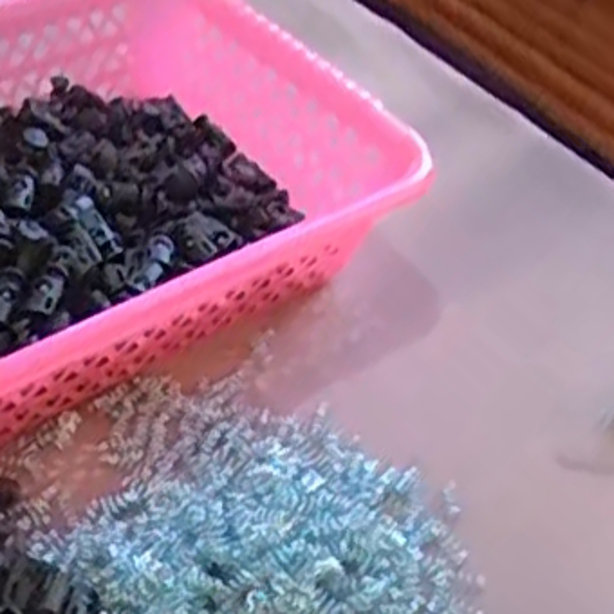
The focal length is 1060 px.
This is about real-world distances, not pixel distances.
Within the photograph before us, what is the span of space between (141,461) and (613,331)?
0.26 meters

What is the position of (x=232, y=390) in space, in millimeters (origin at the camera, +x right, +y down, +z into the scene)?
(-34, 38, 475)

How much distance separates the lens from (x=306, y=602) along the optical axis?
389 mm

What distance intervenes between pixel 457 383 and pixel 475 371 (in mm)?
18

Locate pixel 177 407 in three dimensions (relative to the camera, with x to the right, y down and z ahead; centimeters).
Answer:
(-5.6, 4.4, 45.6)

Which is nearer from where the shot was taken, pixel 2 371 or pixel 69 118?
pixel 2 371

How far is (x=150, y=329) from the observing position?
0.44 m

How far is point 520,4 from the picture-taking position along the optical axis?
1.49m

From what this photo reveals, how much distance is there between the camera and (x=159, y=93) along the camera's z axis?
0.60 m

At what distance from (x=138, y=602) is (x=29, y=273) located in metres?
0.14

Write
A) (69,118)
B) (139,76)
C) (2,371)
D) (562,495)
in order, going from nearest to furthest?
1. (2,371)
2. (562,495)
3. (69,118)
4. (139,76)

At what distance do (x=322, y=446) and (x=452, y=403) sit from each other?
7.8 cm

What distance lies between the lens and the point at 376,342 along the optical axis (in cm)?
52.3

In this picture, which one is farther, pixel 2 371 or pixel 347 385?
pixel 347 385

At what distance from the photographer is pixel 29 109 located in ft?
1.71

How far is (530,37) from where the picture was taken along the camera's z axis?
150.9 centimetres

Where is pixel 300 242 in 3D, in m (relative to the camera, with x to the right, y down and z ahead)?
(-0.003, -0.029, 0.487)

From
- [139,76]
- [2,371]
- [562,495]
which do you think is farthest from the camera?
[139,76]

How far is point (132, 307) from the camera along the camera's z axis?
16.79 inches

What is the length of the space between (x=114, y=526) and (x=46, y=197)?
6.52 inches

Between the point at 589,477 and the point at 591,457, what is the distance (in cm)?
1.3

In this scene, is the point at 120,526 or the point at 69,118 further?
the point at 69,118

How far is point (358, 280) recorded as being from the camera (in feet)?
1.79
